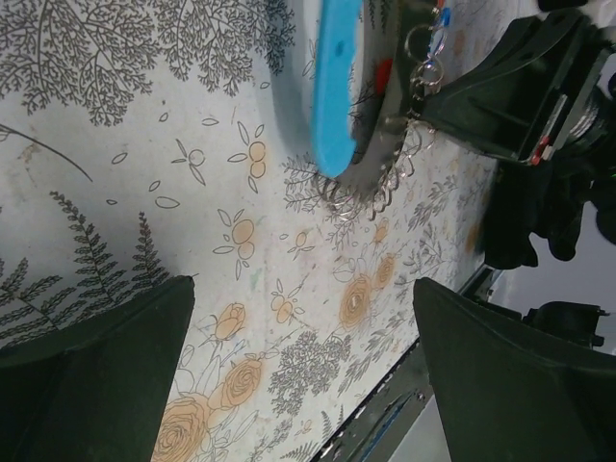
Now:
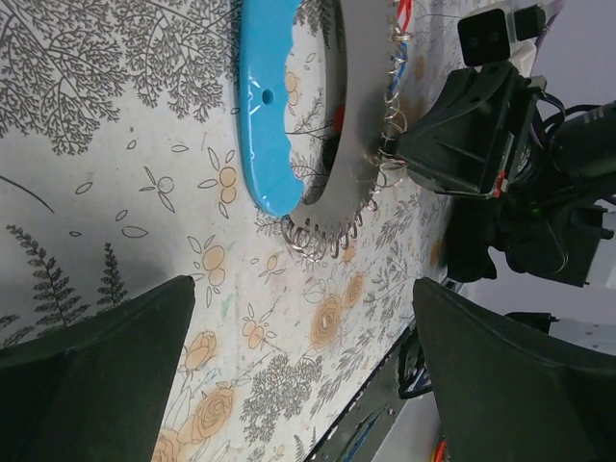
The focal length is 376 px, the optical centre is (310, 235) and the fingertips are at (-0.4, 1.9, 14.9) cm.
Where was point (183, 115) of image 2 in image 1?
[213, 88]
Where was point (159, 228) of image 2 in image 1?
[190, 200]
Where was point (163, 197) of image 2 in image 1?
[194, 170]
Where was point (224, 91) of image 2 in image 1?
[254, 65]
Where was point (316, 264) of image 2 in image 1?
[345, 243]
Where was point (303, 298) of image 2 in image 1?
[332, 277]
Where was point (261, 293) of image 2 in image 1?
[290, 268]
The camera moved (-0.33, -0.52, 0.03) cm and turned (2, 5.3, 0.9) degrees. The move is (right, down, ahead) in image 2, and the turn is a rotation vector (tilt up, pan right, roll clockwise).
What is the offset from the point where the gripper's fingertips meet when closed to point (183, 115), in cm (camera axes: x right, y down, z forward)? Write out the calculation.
Same point in image 1: (213, 88)
Lens distortion: small
With the camera's turn undone = (213, 88) rotated by (-2, -5.3, -0.9) degrees = (174, 101)
Parallax in y = 101 - 115 = -14 px
Pixels from centre = 101 - 235 = -134 px
Depth = (focal length * move down - pixels from centre * move ahead) / parallax = (376 * (-0.52) - (-134) * 0.03) / (-14) = (-195.52 - (-4.02)) / (-14) = -191.5 / (-14) = 13.7 cm
Right of the camera = (x - centre x) * depth / focal length = (183 - 310) * 13.7 / 376 = -4.6 cm
Down from the camera = (y - centre y) * depth / focal length = (115 - 235) * 13.7 / 376 = -4.4 cm
Offset = (right, down, depth) - fingertips = (-4.6, -4.4, 13.7) - (-0.4, 1.9, 14.9) = (-4.2, -6.3, -1.2) cm
Would closing now pinch that exact spot? no
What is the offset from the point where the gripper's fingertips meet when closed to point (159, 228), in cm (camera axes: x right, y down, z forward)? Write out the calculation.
Same point in image 1: (190, 200)
Lens distortion: small
With the camera's turn undone = (190, 200) rotated by (-2, -5.3, -0.9) degrees = (150, 214)
Parallax in y = 214 - 228 = -14 px
Pixels from centre = 214 - 235 = -21 px
Depth = (focal length * move down - pixels from centre * move ahead) / parallax = (376 * (-0.52) - (-21) * 0.03) / (-14) = (-195.52 - (-0.63)) / (-14) = -194.89 / (-14) = 13.9 cm
Right of the camera = (x - centre x) * depth / focal length = (159 - 310) * 13.9 / 376 = -5.6 cm
Down from the camera = (y - centre y) * depth / focal length = (228 - 235) * 13.9 / 376 = -0.3 cm
Offset = (right, down, depth) - fingertips = (-5.6, -0.3, 13.9) - (-0.4, 1.9, 14.9) = (-5.2, -2.2, -1.0) cm
Would closing now pinch that exact spot? no
